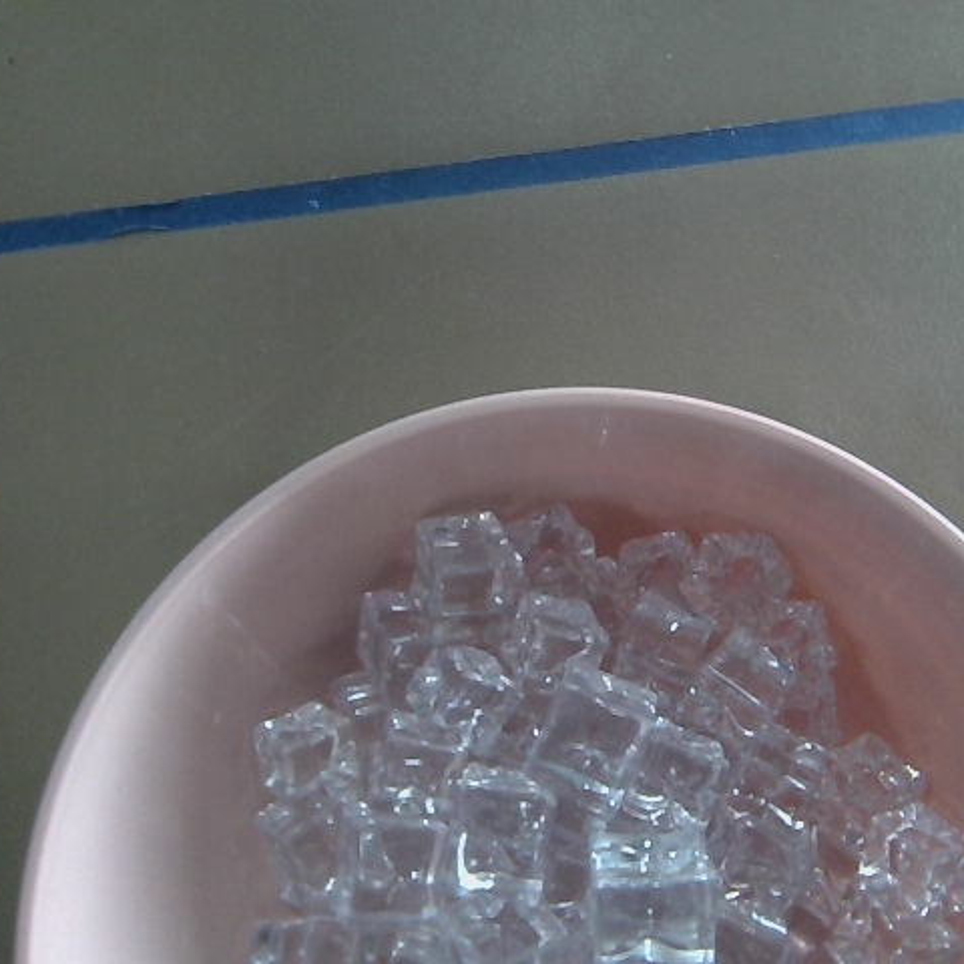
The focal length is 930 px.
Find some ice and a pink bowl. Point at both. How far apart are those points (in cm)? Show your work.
Ice: at (503, 812), depth ≈ 21.4 cm
Pink bowl: at (145, 868), depth ≈ 19.7 cm
Offset across the image ≈ 7.5 cm
Depth offset = 21.4 − 19.7 = 1.7 cm
Distance = √(offset across the image² + depth offset²) = √(7.5² + 1.7²) = 7.7 cm
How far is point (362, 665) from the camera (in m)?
0.228
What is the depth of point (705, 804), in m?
0.216
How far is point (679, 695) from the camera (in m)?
0.222
